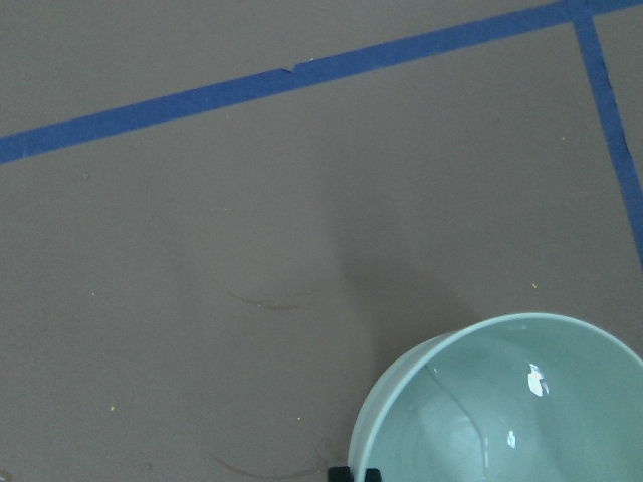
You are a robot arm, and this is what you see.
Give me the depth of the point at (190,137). 7.5 in.
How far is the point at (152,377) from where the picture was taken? 7.5 in.
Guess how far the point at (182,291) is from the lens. 7.5 in.
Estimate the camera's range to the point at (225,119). 7.6 in.
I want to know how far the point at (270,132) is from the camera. 7.7 in.
